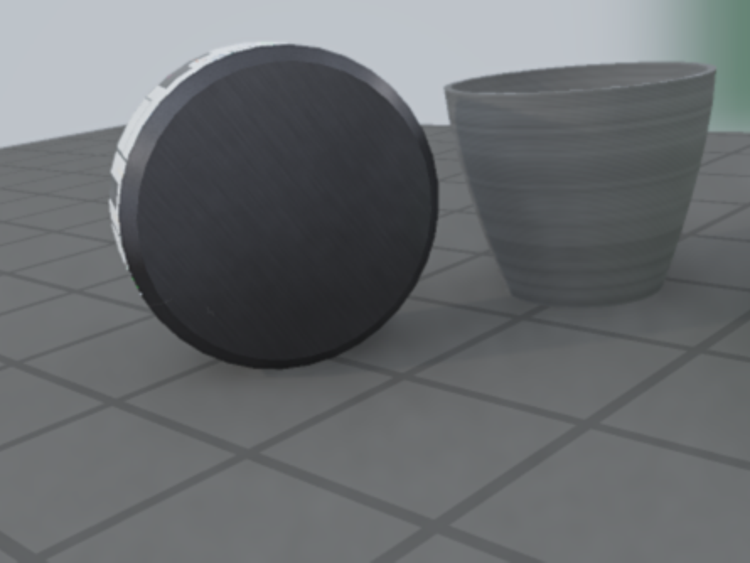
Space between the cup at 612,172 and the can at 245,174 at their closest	19 millimetres
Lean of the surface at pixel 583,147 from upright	10 deg
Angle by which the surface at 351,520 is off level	0 deg
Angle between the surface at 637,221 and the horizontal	74 deg
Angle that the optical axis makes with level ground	16 deg
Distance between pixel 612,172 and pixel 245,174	100 millimetres
